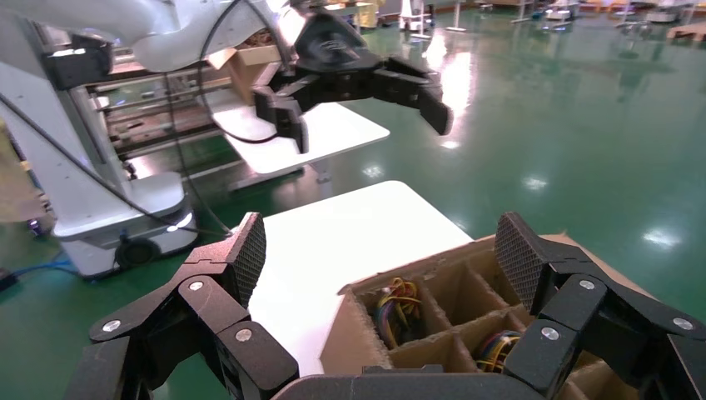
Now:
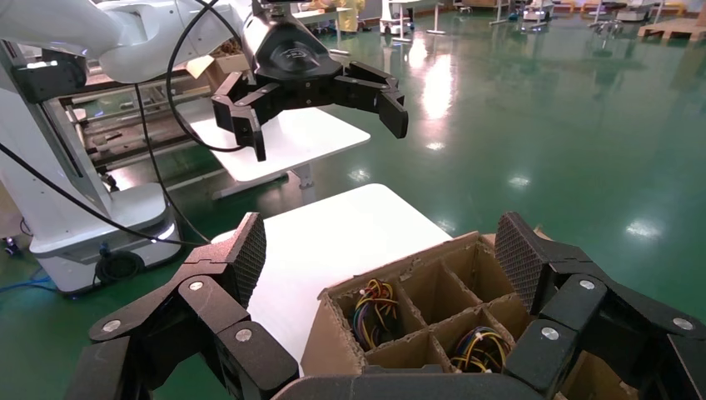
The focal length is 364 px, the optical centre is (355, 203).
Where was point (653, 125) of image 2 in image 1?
[679, 130]
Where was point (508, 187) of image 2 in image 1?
[525, 189]
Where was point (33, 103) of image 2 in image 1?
[61, 90]
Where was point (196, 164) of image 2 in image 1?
[213, 155]
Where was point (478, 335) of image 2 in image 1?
[506, 339]
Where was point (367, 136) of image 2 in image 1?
[387, 132]
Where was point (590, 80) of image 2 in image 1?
[614, 82]
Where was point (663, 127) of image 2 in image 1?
[690, 132]
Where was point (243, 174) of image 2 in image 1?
[262, 167]
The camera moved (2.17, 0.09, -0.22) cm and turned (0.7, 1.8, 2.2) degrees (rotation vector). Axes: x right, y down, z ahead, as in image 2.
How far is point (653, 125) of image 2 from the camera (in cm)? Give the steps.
Match in image 1: (679, 130)
Lens distortion: small
With the camera's turn undone = (679, 130) rotated by (-0.7, -1.8, -2.2) degrees = (655, 125)
Disparity in x = 655 - 653 = 2 px, too small to triangulate
Estimated depth ≈ 305.4 cm
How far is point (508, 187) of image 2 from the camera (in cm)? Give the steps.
Match in image 1: (525, 189)
Lens distortion: small
With the camera's turn undone = (525, 189) rotated by (-0.7, -1.8, -2.2) degrees = (511, 187)
Disparity in x = 511 - 508 = 3 px, too small to triangulate
Estimated depth ≈ 239.9 cm
